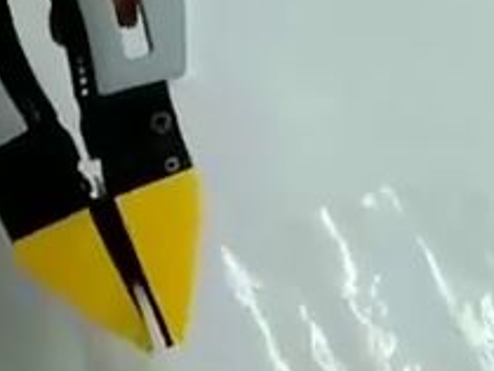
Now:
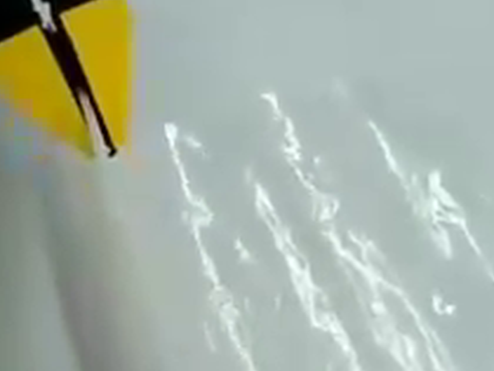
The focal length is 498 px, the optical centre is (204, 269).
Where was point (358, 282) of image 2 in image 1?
out of view
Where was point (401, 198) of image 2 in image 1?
[453, 326]
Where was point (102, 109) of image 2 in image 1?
[159, 301]
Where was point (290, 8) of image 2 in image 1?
[338, 103]
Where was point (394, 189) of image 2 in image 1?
[445, 316]
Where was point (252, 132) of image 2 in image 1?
[306, 258]
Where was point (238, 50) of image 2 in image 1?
[287, 158]
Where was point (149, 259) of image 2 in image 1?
out of view
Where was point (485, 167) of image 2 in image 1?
out of view
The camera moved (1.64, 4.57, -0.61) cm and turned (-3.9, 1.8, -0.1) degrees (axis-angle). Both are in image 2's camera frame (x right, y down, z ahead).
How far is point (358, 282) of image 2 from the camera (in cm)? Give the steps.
In image 1: out of view, so can't triangulate
Depth ≈ 20.2 cm
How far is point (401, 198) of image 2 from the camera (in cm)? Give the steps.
In image 1: (453, 326)
Lens distortion: too large to triangulate
Depth ≈ 21.7 cm
